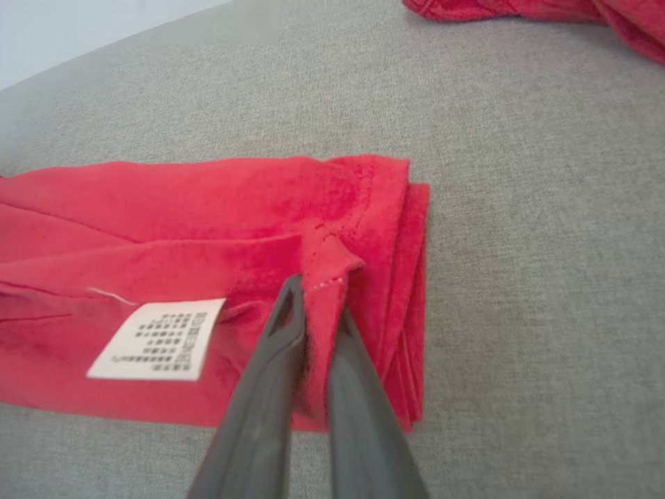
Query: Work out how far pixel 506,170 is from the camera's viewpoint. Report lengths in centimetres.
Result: 13.3 cm from the camera.
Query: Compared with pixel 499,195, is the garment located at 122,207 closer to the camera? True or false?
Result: false
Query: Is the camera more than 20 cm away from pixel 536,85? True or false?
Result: false
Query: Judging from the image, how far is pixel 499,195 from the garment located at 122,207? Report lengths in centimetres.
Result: Close to 17.0 cm.
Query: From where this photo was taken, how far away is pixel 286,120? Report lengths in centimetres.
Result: The camera is 18.8 cm from pixel 286,120.
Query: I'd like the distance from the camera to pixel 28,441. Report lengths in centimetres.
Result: 13.5 cm from the camera.
